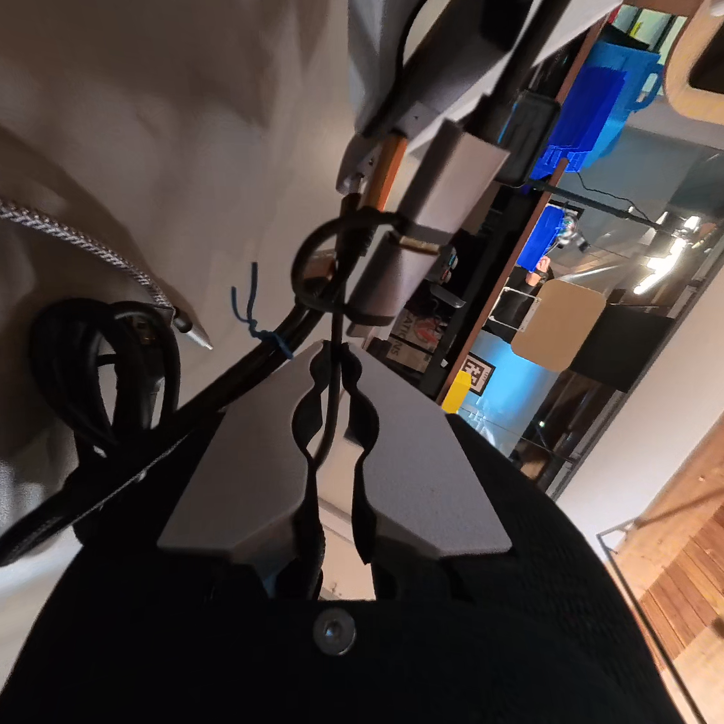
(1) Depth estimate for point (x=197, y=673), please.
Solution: 43 millimeters
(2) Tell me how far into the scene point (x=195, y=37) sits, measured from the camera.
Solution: 101 millimeters
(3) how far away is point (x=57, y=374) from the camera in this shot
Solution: 94 millimeters
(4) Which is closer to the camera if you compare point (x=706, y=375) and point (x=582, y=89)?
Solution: point (x=582, y=89)
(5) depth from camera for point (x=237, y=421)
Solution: 91 millimeters
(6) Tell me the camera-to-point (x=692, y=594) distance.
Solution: 3115 millimeters
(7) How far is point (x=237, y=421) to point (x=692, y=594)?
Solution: 4481 millimeters
